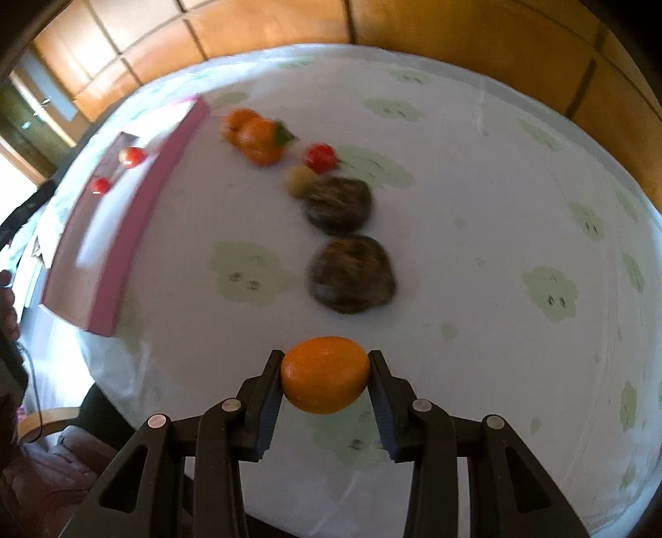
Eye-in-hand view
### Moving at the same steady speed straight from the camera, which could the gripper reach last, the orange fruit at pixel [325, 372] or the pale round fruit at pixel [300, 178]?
The pale round fruit

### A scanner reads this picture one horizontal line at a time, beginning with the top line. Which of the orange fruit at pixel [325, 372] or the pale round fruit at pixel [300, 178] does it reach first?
The pale round fruit

